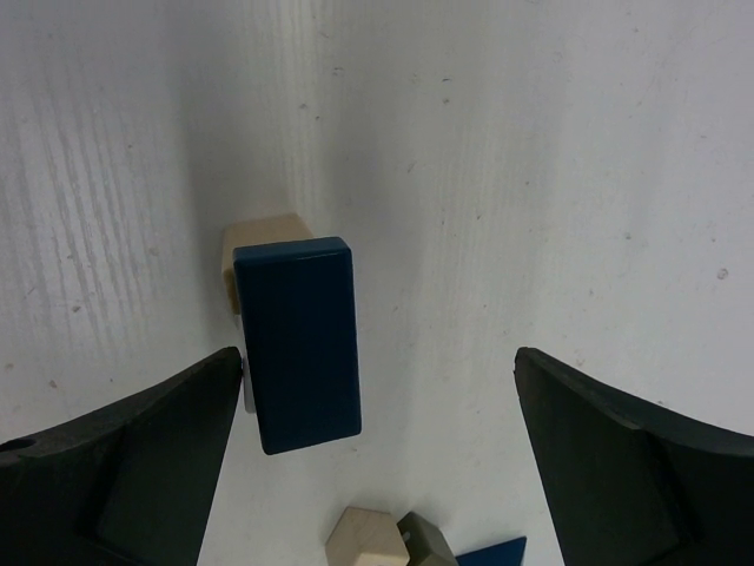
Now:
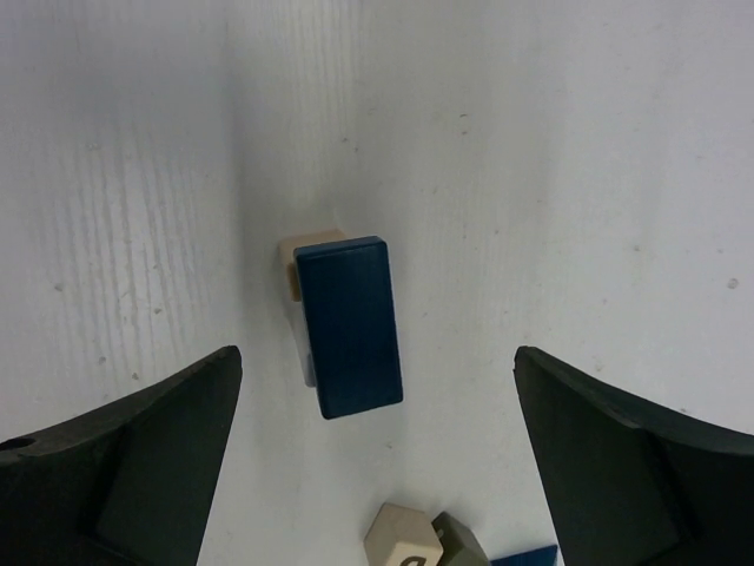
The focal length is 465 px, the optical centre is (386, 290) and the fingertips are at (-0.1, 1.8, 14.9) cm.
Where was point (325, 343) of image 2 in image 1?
[268, 367]
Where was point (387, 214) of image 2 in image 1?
[353, 194]
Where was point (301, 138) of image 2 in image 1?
[248, 101]
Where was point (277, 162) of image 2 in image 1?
[219, 129]
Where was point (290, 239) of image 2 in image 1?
[235, 227]
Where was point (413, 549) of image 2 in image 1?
[378, 559]
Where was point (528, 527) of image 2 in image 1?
[498, 521]
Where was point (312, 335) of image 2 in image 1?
[252, 357]
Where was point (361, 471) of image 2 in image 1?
[322, 475]
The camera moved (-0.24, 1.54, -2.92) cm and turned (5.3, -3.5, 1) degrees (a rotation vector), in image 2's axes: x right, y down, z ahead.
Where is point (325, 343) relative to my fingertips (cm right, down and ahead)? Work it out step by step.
In image 1: (268, 367)
Lens distortion: small
Without the rotation = (268, 367) rotated by (-5.3, 3.5, -1) degrees = (298, 412)
Shift in y = 412 - 343 = 69 px
Pixels from centre = 412 - 290 = 122 px
Depth = (focal length * move down - pixels from centre * move ahead) / shift = (465 * 1.54 - 122 * (-2.92)) / 69 = (716.1 - (-356.24)) / 69 = 1072.34 / 69 = 15.5 cm
Right of the camera = (x - centre x) * depth / focal length = (325 - 386) * 15.5 / 465 = -2.0 cm
Down from the camera = (y - centre y) * depth / focal length = (343 - 290) * 15.5 / 465 = 1.8 cm
Offset = (right, down, depth) - fingertips = (-2.0, 1.8, 15.5) - (-0.1, 1.8, 14.9) = (-1.9, 0.0, 0.6) cm
Between the fingers? yes
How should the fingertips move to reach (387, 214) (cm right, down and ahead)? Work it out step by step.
In image 1: (353, 194)
Lens distortion: small
Without the rotation = (353, 194) rotated by (-5.3, 3.5, -1) degrees = (380, 239)
Shift in y = 239 - 214 = 25 px
Pixels from centre = 239 - 290 = -51 px
Depth = (focal length * move down - pixels from centre * move ahead) / shift = (465 * 1.54 - (-51) * (-2.92)) / 25 = (716.1 - 148.92) / 25 = 567.18 / 25 = 22.7 cm
Right of the camera = (x - centre x) * depth / focal length = (387 - 386) * 22.7 / 465 = 0.0 cm
Down from the camera = (y - centre y) * depth / focal length = (214 - 290) * 22.7 / 465 = -3.7 cm
Offset = (right, down, depth) - fingertips = (0.0, -3.7, 22.7) - (-0.1, 1.8, 14.9) = (0.1, -5.5, 7.8) cm
Between the fingers? no
